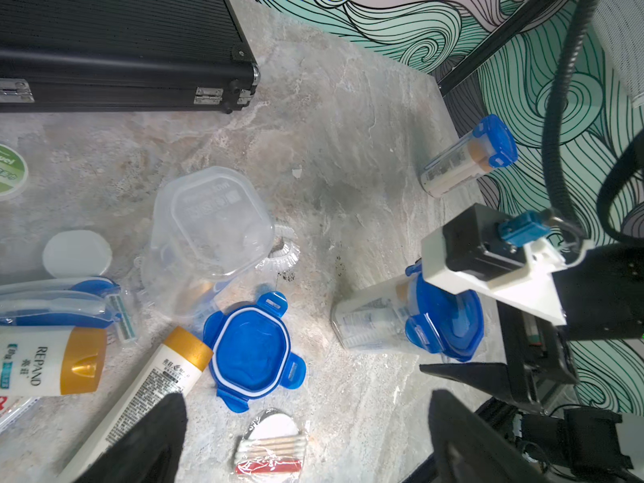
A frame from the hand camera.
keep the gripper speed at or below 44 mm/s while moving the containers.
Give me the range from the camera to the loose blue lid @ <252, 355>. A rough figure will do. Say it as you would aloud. Twenty-eight centimetres.
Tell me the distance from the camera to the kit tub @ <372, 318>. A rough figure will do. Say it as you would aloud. Twenty-nine centimetres.
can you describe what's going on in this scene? a grey stone-look table holds clear plastic containers, some tubes and other small items, with a black case at the top left. on the right, robotic equipment with cables reaches over the table, and a swirly green, black and white pattern shows behind it.
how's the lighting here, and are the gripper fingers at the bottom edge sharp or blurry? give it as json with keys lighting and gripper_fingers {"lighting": "bright enough to see clearly", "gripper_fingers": "blurry"}
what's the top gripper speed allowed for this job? the gripper can go at most 44 mm/s.
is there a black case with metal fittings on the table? yes, a ridged black case with silver metal fittings sits at the top left.
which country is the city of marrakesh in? morocco
